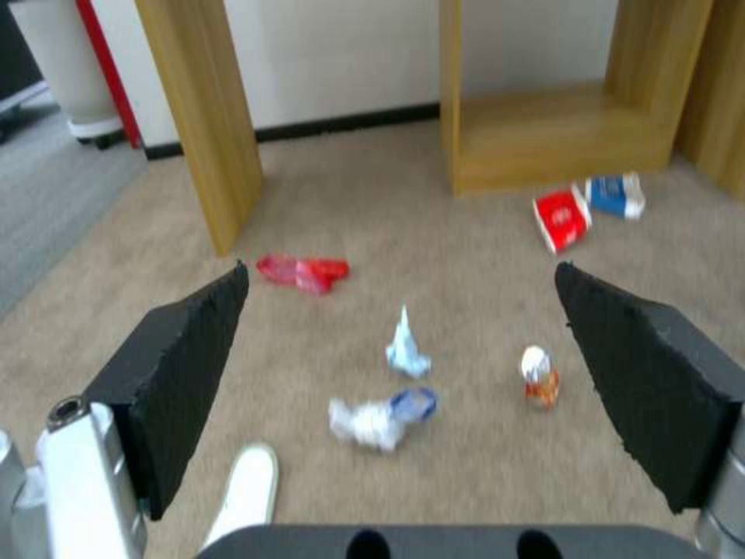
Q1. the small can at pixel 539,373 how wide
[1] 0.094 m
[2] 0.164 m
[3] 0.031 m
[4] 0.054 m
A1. 4

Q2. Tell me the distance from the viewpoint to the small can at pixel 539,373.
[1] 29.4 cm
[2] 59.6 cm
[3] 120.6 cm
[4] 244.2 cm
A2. 2

